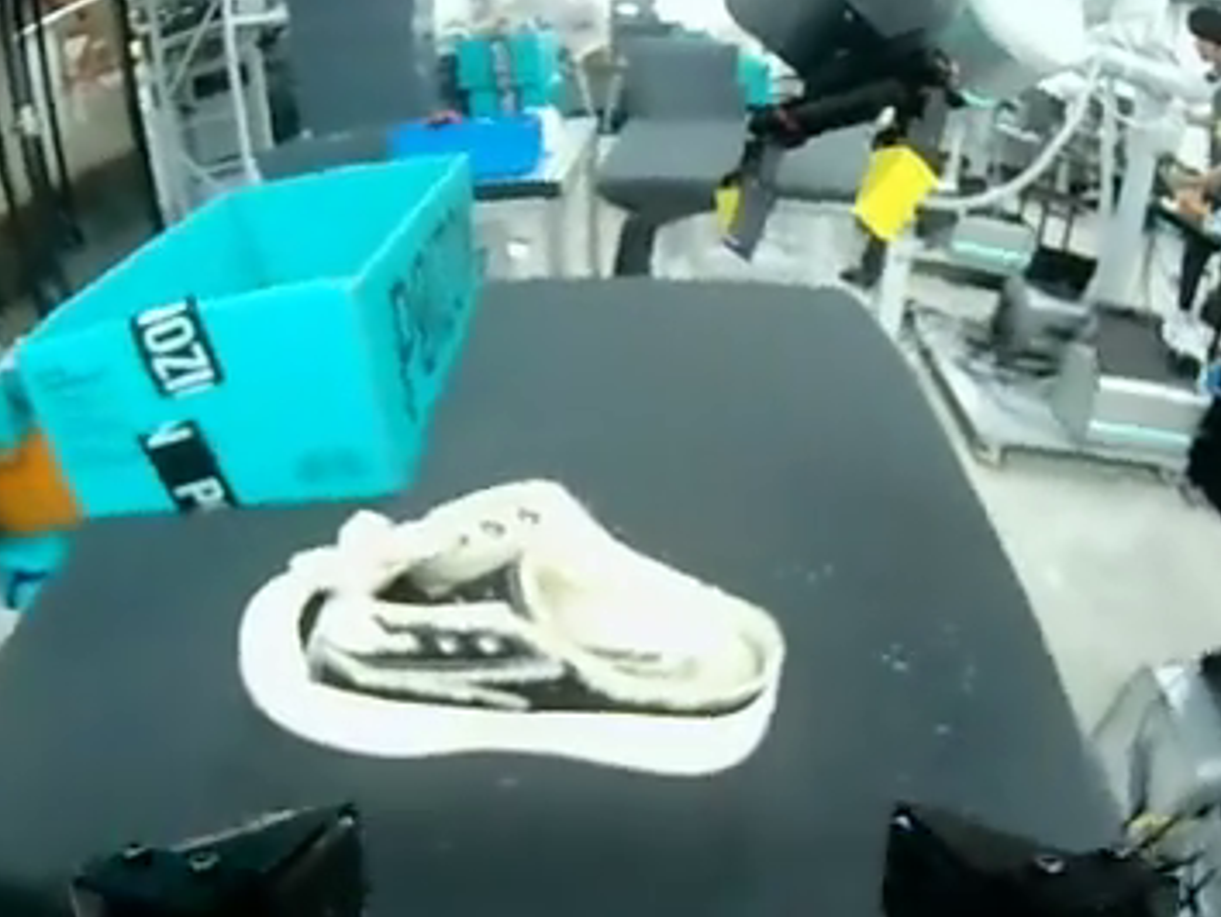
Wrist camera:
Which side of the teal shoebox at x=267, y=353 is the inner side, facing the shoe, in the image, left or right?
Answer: right
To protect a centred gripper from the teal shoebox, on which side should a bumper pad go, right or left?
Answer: left
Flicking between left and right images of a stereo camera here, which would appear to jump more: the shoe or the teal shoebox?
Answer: the shoe
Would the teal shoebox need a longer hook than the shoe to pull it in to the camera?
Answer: yes
